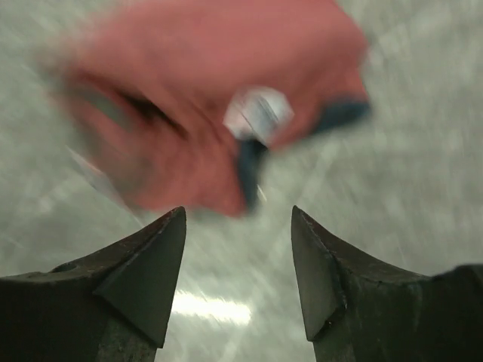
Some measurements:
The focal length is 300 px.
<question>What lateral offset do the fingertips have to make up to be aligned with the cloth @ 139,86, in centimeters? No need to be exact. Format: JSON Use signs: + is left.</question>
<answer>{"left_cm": 10}</answer>
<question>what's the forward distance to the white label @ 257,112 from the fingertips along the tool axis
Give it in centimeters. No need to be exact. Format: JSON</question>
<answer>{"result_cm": 14}</answer>
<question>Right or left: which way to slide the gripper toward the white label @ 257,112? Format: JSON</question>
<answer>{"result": "right"}</answer>
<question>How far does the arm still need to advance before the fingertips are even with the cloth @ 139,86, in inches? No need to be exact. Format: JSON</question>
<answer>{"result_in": 6}</answer>
